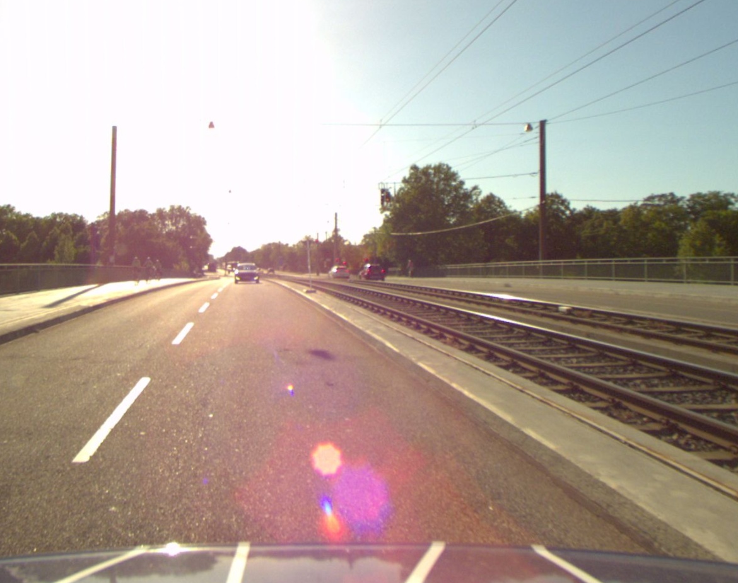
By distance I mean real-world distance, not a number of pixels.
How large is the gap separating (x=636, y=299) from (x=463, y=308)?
436 inches

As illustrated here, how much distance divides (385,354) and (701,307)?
1521cm

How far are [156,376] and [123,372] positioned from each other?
0.72m

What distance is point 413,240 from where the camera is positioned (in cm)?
7219

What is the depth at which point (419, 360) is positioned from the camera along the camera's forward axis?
7995mm

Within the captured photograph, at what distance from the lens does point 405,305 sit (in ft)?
58.0

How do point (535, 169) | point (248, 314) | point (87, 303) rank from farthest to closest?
point (535, 169)
point (87, 303)
point (248, 314)

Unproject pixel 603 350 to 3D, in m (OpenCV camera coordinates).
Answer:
(3.42, 0.87, 9.91)

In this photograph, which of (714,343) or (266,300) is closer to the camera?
(714,343)

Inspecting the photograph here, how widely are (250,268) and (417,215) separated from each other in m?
36.4

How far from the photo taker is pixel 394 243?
73957 mm

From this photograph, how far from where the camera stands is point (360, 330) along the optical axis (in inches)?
429

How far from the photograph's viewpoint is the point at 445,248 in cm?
7129

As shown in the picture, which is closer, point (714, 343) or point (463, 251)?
point (714, 343)

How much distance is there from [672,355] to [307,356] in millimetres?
4985

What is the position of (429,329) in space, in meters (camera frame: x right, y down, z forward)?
(0.98, 0.68, 11.26)

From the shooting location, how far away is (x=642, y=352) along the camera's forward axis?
9111mm

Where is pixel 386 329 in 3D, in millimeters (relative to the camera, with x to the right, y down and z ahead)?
(203, 694, 10974)

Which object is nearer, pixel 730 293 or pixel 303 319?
pixel 303 319

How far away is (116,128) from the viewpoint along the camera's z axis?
37.9 metres

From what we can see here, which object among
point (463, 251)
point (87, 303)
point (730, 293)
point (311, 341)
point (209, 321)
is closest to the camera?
point (311, 341)

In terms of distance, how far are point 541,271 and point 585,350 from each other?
3536 centimetres

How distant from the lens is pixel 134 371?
788 cm
